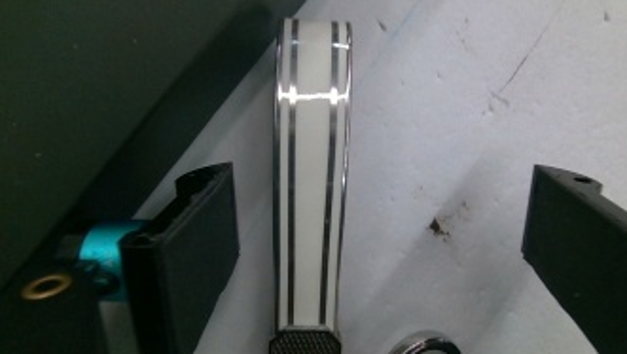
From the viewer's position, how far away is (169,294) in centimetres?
6.5

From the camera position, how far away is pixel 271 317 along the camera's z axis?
0.336 ft

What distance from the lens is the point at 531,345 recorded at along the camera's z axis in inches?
4.09

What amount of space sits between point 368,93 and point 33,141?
0.09 metres

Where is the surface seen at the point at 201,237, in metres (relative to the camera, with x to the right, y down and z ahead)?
(-0.020, 0.011, 0.076)

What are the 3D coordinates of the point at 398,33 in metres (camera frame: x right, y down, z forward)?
(0.024, -0.041, 0.114)

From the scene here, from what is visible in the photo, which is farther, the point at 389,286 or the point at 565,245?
the point at 389,286

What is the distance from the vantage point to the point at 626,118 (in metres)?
0.11

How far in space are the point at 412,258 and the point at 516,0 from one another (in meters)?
0.08

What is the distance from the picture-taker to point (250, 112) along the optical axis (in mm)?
110

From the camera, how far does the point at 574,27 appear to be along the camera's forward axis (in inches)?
4.62

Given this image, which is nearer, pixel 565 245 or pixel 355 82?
pixel 565 245

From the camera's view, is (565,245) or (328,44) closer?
(565,245)

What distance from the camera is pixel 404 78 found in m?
0.11

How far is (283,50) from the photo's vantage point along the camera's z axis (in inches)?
3.84

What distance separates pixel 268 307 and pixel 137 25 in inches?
3.16

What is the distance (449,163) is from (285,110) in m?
0.05
